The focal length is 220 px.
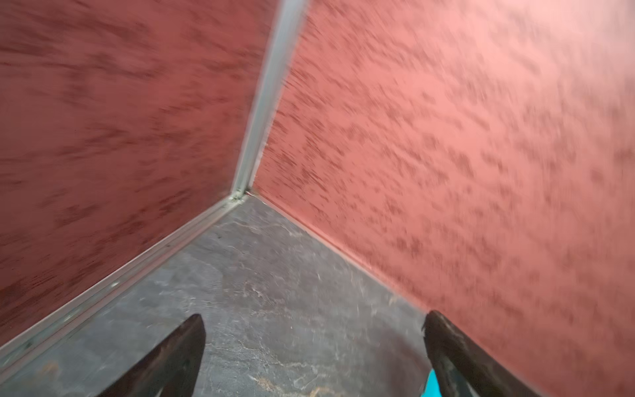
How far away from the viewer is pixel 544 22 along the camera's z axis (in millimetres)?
305

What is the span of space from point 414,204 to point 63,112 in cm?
52.2

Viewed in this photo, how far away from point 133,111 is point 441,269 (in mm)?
614

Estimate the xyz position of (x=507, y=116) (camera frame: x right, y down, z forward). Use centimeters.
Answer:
(31.3, -12.2, 36.0)

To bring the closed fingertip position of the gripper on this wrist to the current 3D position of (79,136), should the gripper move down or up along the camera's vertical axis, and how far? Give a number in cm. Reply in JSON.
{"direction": "up", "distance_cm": 10.4}

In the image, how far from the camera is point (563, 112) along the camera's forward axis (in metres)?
0.336

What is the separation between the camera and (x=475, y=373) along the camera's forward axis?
0.066 metres

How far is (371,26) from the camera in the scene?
14.89 inches

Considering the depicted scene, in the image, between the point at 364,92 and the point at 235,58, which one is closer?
the point at 235,58

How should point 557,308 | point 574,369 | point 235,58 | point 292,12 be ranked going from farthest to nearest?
1. point 574,369
2. point 557,308
3. point 292,12
4. point 235,58

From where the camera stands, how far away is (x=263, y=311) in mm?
388

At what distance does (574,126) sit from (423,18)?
27.8 centimetres

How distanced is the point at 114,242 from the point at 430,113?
548mm

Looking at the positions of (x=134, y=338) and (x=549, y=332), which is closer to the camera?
(x=134, y=338)

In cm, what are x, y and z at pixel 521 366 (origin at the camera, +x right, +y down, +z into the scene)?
(50.8, 39.2, 54.5)

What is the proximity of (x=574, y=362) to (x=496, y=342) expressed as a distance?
0.466 ft

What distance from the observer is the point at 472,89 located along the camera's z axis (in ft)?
1.190

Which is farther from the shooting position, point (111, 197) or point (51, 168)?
point (111, 197)

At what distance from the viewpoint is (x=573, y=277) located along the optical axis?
42.3cm

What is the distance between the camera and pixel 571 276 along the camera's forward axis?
1.394ft

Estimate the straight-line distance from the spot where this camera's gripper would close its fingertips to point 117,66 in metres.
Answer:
0.274

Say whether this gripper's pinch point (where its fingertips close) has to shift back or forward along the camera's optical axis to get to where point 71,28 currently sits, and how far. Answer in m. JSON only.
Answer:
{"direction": "forward", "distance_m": 0.073}

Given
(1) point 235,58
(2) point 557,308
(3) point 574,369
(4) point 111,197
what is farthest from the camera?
(3) point 574,369

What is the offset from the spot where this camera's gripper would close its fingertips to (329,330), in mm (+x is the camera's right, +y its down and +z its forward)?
(28, 183, 319)

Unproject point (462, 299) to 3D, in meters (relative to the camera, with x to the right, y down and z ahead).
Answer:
(0.352, 0.230, 0.529)

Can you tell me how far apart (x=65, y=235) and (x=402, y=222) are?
21.47 inches

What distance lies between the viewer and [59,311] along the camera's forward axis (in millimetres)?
281
